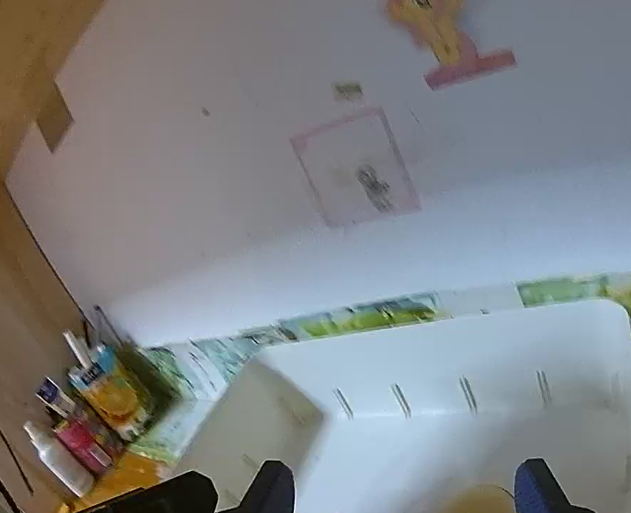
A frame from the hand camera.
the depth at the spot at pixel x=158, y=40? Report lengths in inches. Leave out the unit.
11.9

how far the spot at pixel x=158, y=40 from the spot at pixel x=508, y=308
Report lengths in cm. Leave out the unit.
32.7

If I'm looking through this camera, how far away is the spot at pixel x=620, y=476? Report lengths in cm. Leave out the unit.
19.1

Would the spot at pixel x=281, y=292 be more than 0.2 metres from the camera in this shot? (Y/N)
Y

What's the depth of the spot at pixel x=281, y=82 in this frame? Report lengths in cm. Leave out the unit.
27.3

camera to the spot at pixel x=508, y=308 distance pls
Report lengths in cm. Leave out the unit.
26.5

